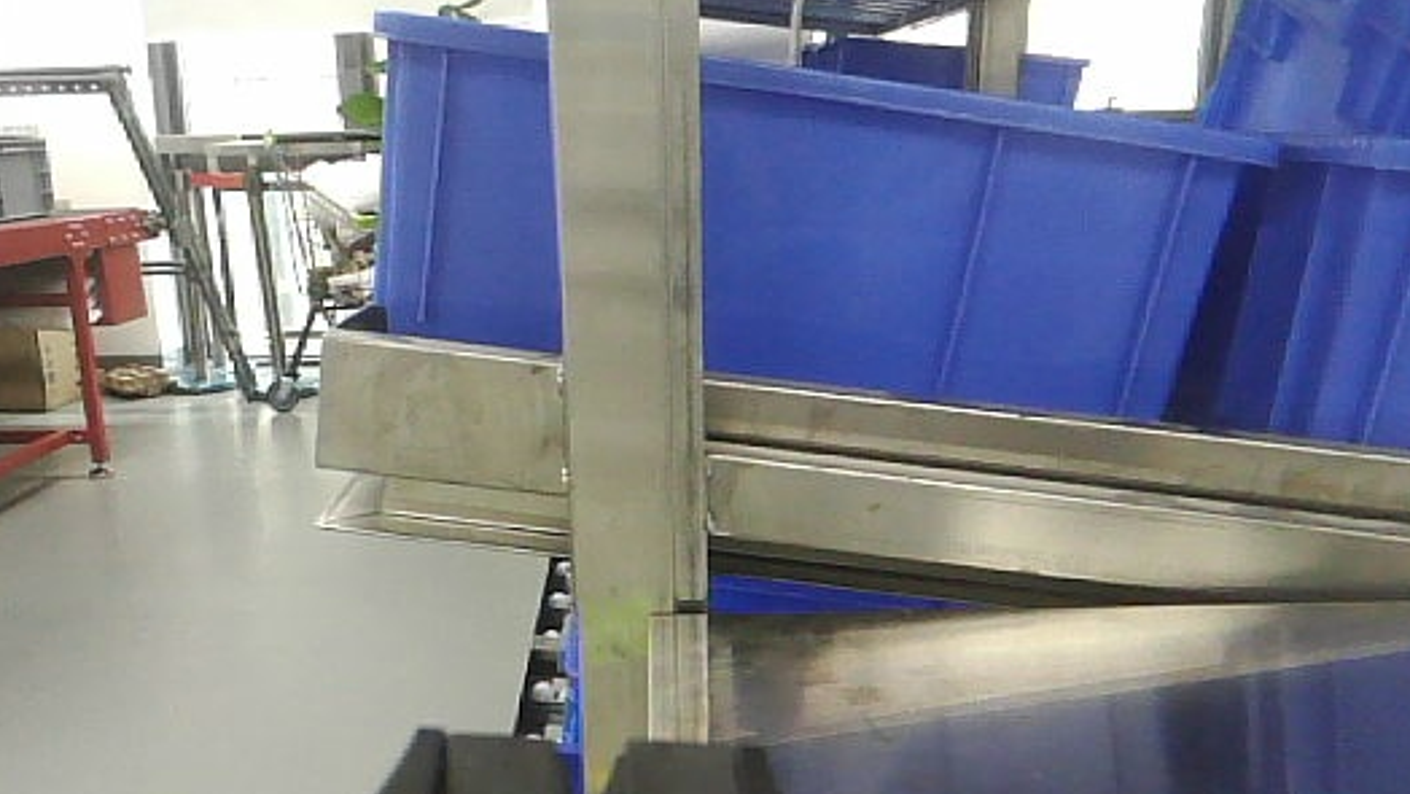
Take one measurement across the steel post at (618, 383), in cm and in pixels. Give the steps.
Real span ≈ 6.3 cm
Opposite edges: (562, 385), (702, 382)
Apparent span = √((702 − 562)² + (385 − 382)²) = 140 px
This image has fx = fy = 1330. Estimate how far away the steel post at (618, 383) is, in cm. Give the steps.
Depth = focal length × real span / apparent span = 1330 × 6.3 / 140 = 59.9 cm
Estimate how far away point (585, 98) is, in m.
0.546
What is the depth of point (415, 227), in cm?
68.8
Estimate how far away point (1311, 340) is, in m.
0.683
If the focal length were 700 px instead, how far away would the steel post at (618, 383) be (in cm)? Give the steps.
Depth = focal length × real span / apparent span = 700 × 6.3 / 140 = 31.5 cm
